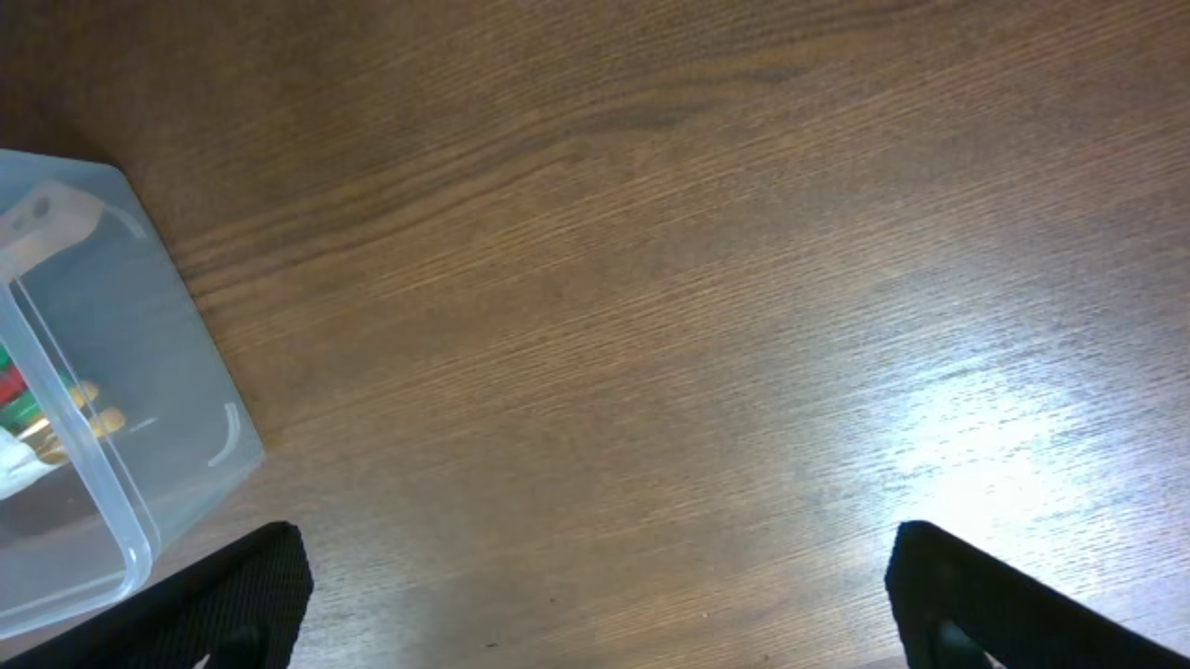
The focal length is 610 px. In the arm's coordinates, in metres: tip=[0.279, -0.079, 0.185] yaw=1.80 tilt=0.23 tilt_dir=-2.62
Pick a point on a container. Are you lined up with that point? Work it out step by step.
Container: pixel (131, 443)
Going straight down, the gripper lands at: (619, 319)
Offset right in the image ≈ -0.190 m
Offset up in the image ≈ -0.038 m
Image right, in the arm's axes = (cos(yaw), sin(yaw)) = (cos(1.80), sin(1.80)) = (-0.227, 0.974)
Image up, in the arm's axes = (-sin(yaw), cos(yaw)) = (-0.974, -0.227)
Move = offset right × image right + offset up × image up = -0.190 × (-0.227, 0.974) + (-0.038) × (-0.974, -0.227) = (0.080, -0.176) m
New position = tip + move = (0.279, -0.079) + (0.080, -0.176) = (0.359, -0.255) m
Distance to move = √(0.080² + (-0.176)²) = 0.193 m
Lined up (within 0.02 m)? 0.193 ≥ 0.02, so no
